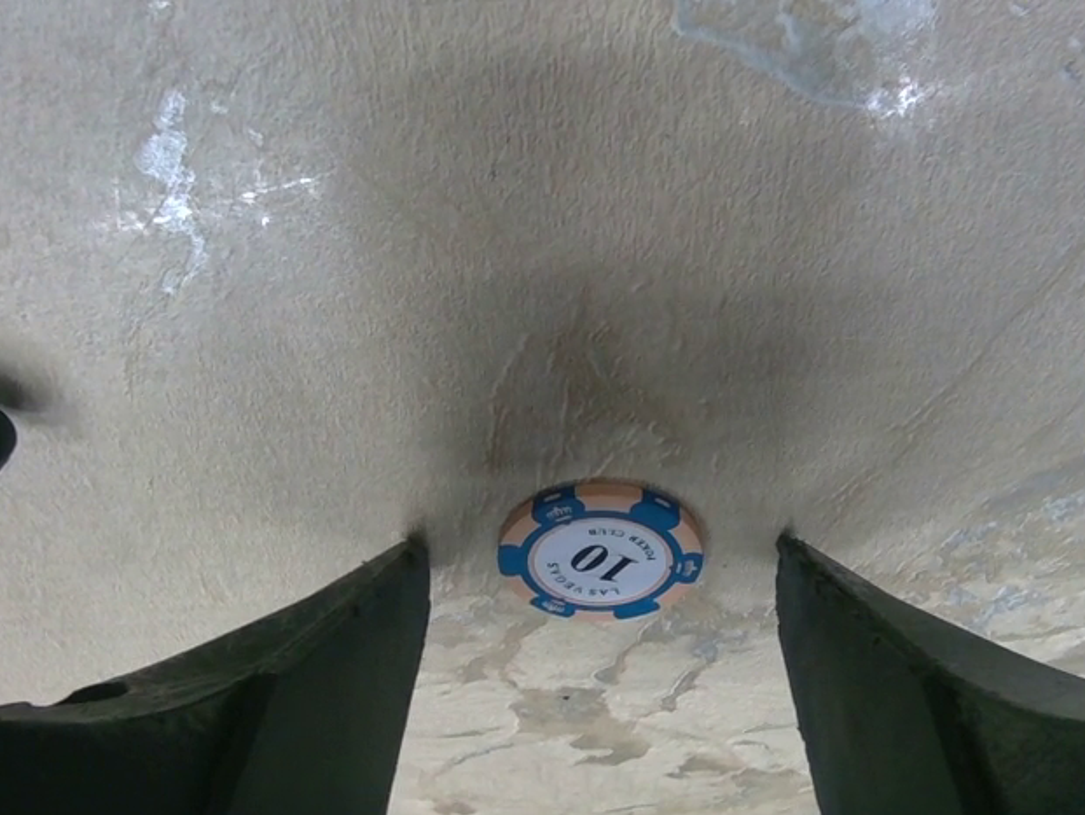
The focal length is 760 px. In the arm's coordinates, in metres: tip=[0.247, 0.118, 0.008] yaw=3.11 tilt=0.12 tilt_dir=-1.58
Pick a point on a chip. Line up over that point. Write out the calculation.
Chip: pixel (601, 558)
Where the gripper would land: (598, 564)
Offset right in the picture ≈ 0.001 m
Offset up in the picture ≈ 0.002 m
Picture right, in the arm's axes = (cos(yaw), sin(yaw)) = (cos(3.11), sin(3.11)) = (-1.000, 0.032)
Picture up, in the arm's axes = (-sin(yaw), cos(yaw)) = (-0.032, -1.000)
Move = offset right × picture right + offset up × picture up = 0.001 × (-1.000, 0.032) + 0.002 × (-0.032, -1.000) = (-0.001, -0.002) m
Goal = tip + move = (0.247, 0.118) + (-0.001, -0.002) = (0.246, 0.116) m
Distance to move = √((-0.001)² + (-0.002)²) = 0.002 m
Lined up before the move (within 0.02 m)? 0.002 < 0.02, so yes
